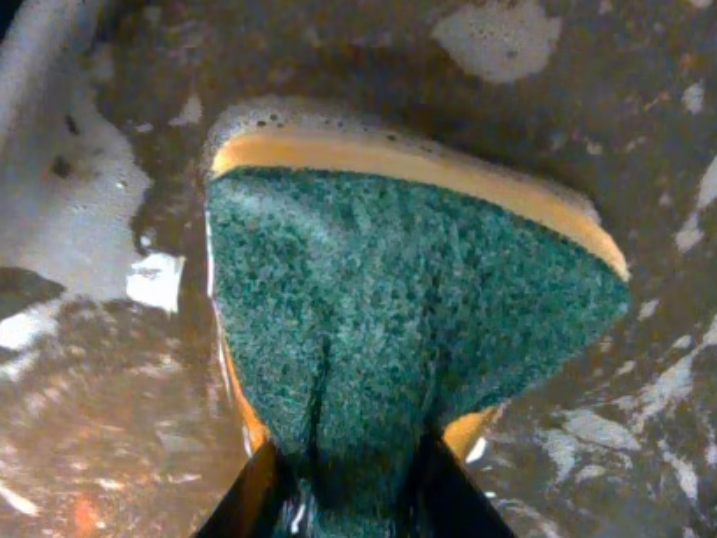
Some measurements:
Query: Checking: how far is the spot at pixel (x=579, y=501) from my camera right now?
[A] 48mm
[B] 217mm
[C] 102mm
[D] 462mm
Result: C
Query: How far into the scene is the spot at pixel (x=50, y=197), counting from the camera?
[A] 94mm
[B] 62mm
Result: A
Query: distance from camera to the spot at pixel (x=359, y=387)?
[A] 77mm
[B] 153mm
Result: A
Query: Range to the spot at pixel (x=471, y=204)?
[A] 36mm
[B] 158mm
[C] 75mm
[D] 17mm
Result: C
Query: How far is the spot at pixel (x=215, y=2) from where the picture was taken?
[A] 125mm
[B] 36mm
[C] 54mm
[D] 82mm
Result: D
